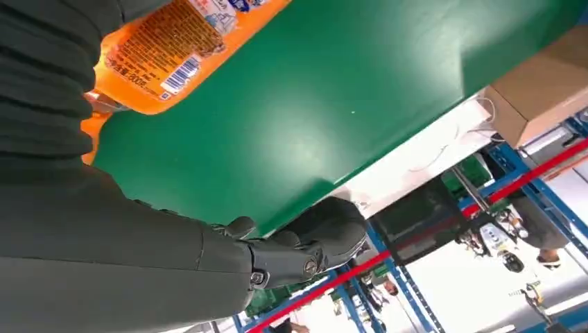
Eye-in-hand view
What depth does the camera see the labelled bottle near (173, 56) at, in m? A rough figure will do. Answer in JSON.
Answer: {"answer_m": 0.19}
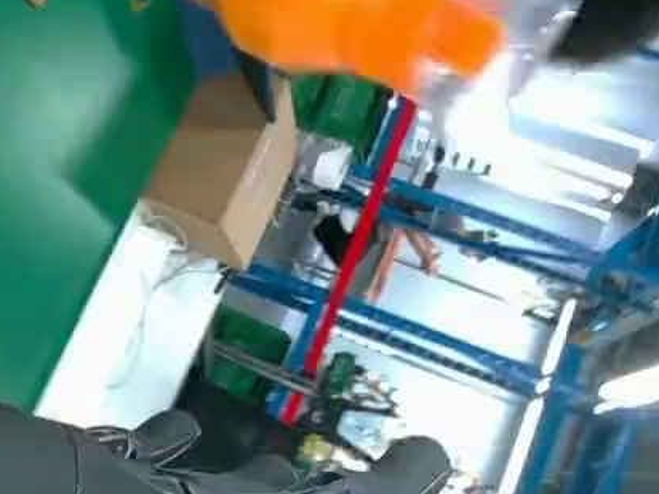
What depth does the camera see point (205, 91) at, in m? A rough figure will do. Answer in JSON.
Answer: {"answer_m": 0.91}
